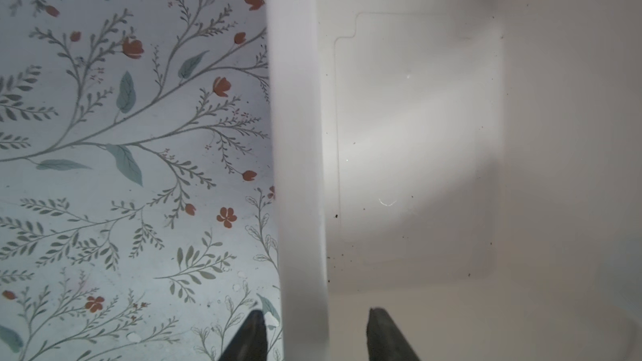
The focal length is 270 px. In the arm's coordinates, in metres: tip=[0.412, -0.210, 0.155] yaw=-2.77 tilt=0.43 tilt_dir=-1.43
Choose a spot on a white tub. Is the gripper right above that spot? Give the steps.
White tub: at (500, 99)
Spot straight below the gripper: (319, 327)
Offset right in the image: about 0.195 m
Offset up in the image: about 0.107 m
Image right, in the arm's axes = (cos(yaw), sin(yaw)) = (cos(-2.77), sin(-2.77)) = (-0.932, -0.363)
Image up, in the arm's axes = (-sin(yaw), cos(yaw)) = (0.363, -0.932)
Move = offset right * image right + offset up * image up = 0.195 * (-0.932, -0.363) + 0.107 * (0.363, -0.932) = (-0.143, -0.171) m
Target = tip + move = (0.412, -0.210) + (-0.143, -0.171) = (0.269, -0.381) m
Distance to move = sqrt((-0.143)^2 + (-0.171)^2) = 0.223 m
Lined up (within 0.02 m)? 0.223 >= 0.02, so no
